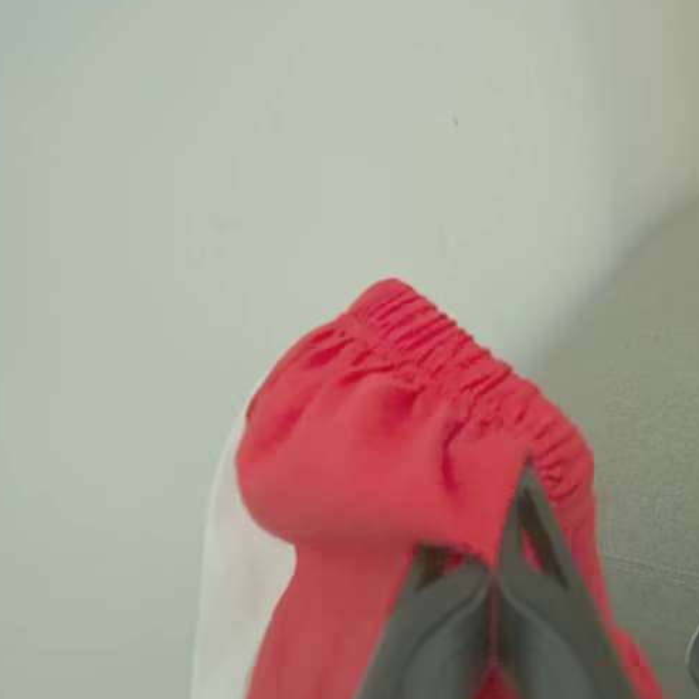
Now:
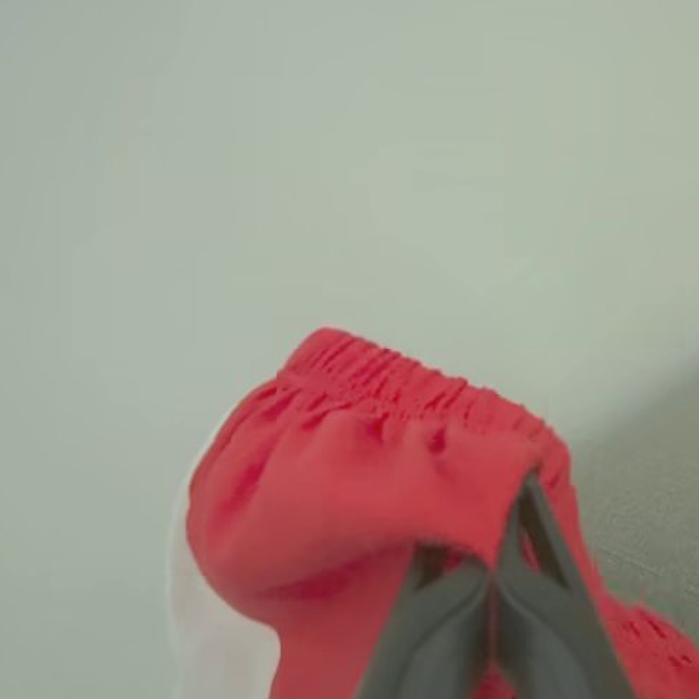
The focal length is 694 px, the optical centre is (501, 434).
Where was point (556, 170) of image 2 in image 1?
[363, 167]
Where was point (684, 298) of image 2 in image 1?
[531, 256]
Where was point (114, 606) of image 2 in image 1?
out of view
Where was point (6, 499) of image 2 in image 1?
out of view
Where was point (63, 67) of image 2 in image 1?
out of view
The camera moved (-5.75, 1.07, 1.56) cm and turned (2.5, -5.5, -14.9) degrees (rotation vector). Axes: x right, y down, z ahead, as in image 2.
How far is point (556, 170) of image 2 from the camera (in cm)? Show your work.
Match in image 1: (363, 167)
Lens distortion: small
Without the rotation = (363, 167) rotated by (-2.5, 5.5, 14.9) degrees = (499, 186)
Shift in x = 499 − 556 = -57 px
Pixels from centre = 499 − 501 = -2 px
Depth = (focal length × move right − pixels from centre × move ahead) ÷ shift = (694 × (-5.75) − (-2) × 1.56) ÷ (-57) = (-3990.5 − (-3.12)) ÷ (-57) = -3987.38 ÷ (-57) = 70.0 cm
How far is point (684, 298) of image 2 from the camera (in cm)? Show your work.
Match in image 1: (531, 256)
Lens distortion: small
Without the rotation = (531, 256) rotated by (-2.5, 5.5, 14.9) degrees = (638, 308)
Shift in x = 638 − 684 = -46 px
Pixels from centre = 638 − 501 = 137 px
Depth = (focal length × move right − pixels from centre × move ahead) ÷ shift = (694 × (-5.75) − 137 × 1.56) ÷ (-46) = (-3990.5 − 213.72) ÷ (-46) = -4204.22 ÷ (-46) = 91.4 cm
